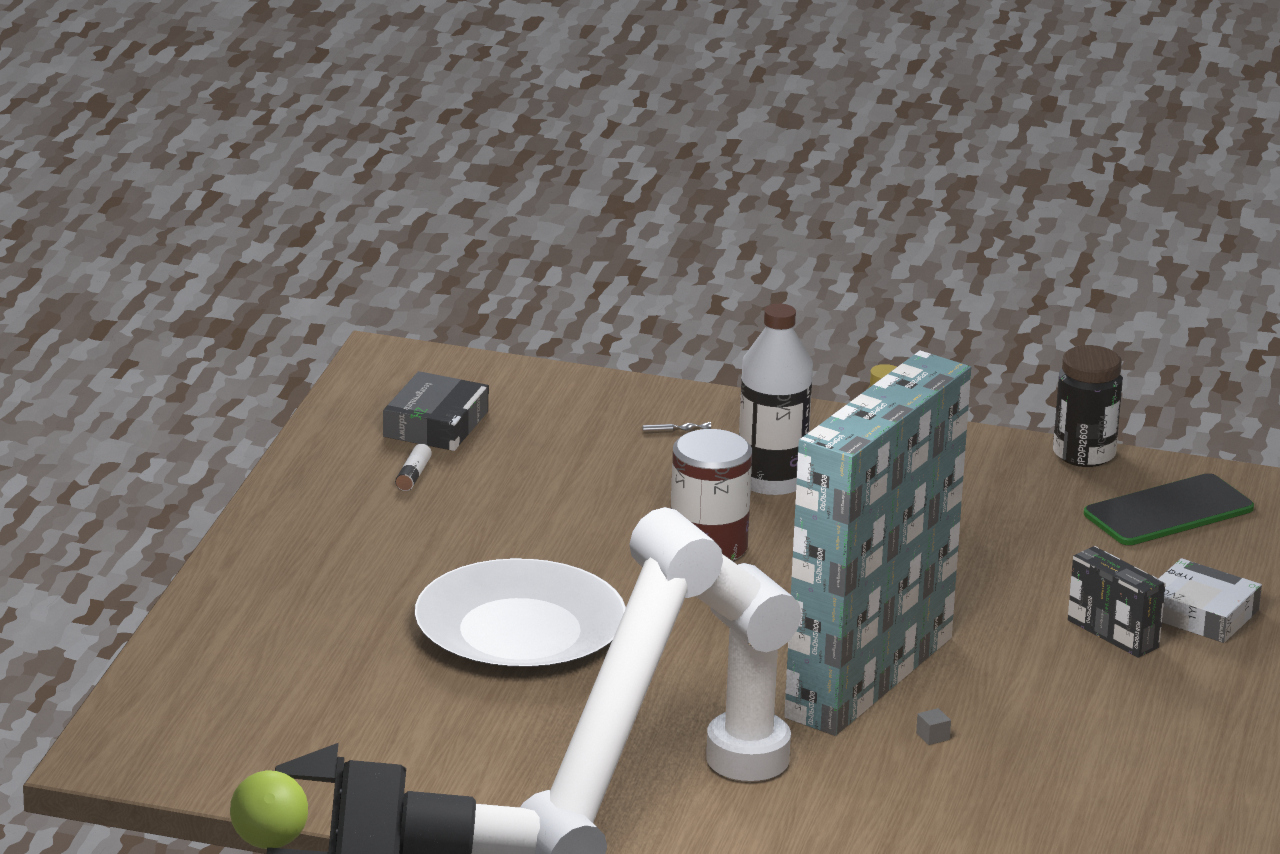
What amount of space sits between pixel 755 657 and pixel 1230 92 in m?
3.92

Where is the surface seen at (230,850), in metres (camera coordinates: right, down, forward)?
(-0.497, 0.514, 5.389)

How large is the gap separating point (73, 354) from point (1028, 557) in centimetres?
264.8

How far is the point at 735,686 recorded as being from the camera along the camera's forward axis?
3798mm

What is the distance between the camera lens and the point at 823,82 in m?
7.50

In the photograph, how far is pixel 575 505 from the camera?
424.8 cm

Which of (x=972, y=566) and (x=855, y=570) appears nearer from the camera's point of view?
(x=855, y=570)

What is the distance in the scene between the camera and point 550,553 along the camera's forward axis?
416.4 cm

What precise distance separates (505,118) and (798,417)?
314.4 cm

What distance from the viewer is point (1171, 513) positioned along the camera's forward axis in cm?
425.1

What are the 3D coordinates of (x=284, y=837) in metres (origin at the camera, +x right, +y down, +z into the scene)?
(-0.286, 0.330, 3.565)

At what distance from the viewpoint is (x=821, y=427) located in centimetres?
380.6

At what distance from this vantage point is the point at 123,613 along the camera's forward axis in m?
5.88

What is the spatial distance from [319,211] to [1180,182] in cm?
139.5

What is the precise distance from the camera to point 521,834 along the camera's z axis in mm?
3581

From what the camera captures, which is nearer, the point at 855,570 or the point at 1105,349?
the point at 855,570

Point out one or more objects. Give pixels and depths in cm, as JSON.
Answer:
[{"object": "plate", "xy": [520, 612], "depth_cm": 405.9}, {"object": "block", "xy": [933, 726], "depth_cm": 387.7}]
